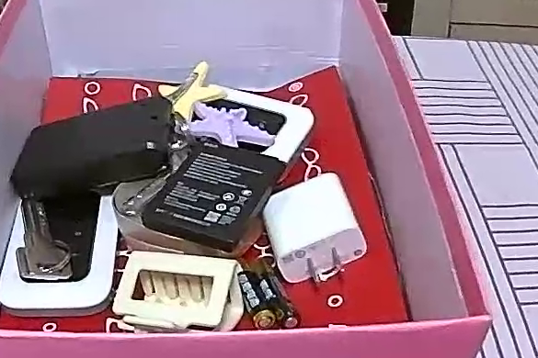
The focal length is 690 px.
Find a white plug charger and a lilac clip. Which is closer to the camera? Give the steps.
White plug charger: at (316, 224), depth ~ 32.8 cm
Lilac clip: at (233, 116), depth ~ 40.6 cm
Compare the depths: 32.8 < 40.6
Answer: white plug charger
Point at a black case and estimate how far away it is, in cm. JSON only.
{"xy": [95, 151], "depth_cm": 37.5}
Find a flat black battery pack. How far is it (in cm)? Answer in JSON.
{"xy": [212, 199], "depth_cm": 33.9}
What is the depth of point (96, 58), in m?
0.46
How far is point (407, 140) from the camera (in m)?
0.30
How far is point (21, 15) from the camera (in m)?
0.40
